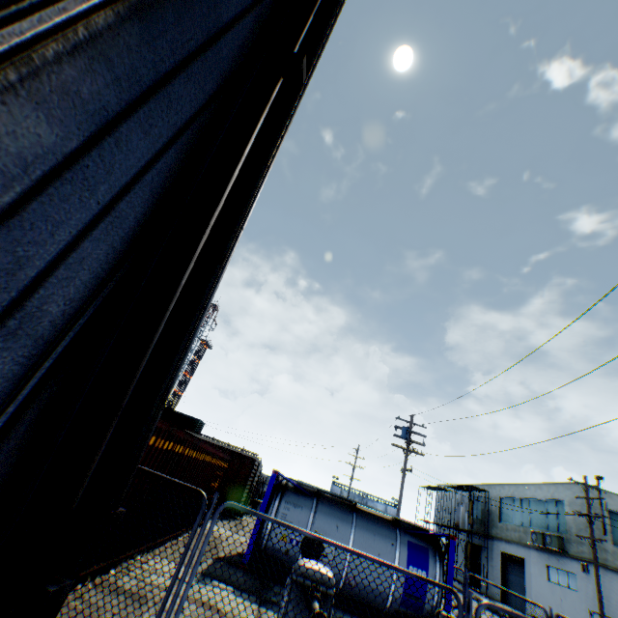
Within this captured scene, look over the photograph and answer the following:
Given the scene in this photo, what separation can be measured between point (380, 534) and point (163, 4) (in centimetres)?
1381

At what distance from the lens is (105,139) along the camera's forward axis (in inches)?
70.4

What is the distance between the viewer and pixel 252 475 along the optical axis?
71.2ft

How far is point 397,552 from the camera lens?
10.6 m

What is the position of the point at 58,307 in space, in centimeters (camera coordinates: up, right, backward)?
(1, -148, -182)

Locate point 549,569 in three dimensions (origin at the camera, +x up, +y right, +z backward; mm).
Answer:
(-21055, 19492, -25000)

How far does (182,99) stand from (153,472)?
4.87m

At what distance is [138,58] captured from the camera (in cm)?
184

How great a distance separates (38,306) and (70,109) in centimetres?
104

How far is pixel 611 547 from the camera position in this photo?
72.9ft

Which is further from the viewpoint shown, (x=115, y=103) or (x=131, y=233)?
(x=131, y=233)

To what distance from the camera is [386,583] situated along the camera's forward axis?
10.2 m

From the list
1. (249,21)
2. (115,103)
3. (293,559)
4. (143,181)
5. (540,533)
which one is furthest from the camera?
(540,533)

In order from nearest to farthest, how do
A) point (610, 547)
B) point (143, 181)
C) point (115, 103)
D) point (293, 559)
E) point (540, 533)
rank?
point (115, 103) → point (143, 181) → point (293, 559) → point (610, 547) → point (540, 533)

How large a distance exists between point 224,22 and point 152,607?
347 inches

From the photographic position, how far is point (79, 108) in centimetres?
159

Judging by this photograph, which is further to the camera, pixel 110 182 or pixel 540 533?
pixel 540 533

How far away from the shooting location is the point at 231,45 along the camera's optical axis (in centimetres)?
269

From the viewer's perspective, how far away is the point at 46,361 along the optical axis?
6.10 ft

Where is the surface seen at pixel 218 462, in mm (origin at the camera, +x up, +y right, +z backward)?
(-6598, -3892, -13320)

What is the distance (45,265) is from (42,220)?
240 millimetres

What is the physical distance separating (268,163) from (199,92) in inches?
39.1

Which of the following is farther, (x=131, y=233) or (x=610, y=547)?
(x=610, y=547)
